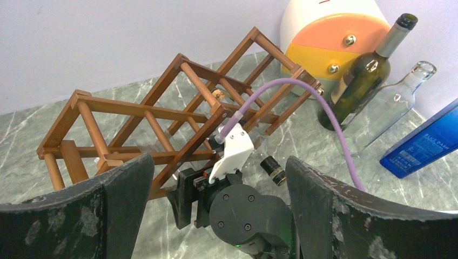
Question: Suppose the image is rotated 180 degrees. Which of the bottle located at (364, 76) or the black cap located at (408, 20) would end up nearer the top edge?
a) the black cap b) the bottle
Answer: b

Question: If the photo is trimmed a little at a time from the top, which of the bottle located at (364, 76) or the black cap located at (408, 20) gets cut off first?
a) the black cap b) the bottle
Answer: a

